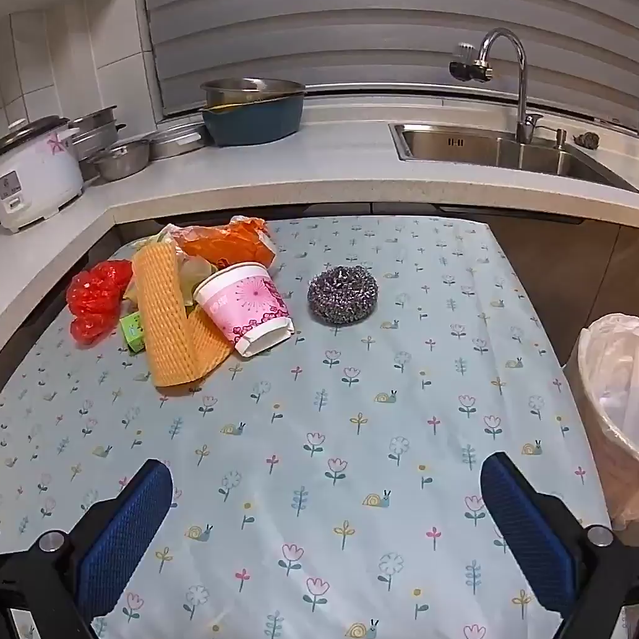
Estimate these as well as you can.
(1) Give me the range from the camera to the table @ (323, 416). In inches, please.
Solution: 12.6 in
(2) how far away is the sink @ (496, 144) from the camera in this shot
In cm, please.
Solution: 89.7 cm
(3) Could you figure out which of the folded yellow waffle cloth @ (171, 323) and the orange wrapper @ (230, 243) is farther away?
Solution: the orange wrapper
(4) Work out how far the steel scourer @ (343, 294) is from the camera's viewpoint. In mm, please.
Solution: 393 mm
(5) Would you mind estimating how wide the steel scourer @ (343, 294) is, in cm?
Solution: 7.5 cm
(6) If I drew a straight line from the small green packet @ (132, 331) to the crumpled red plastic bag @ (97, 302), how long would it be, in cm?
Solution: 8.4 cm
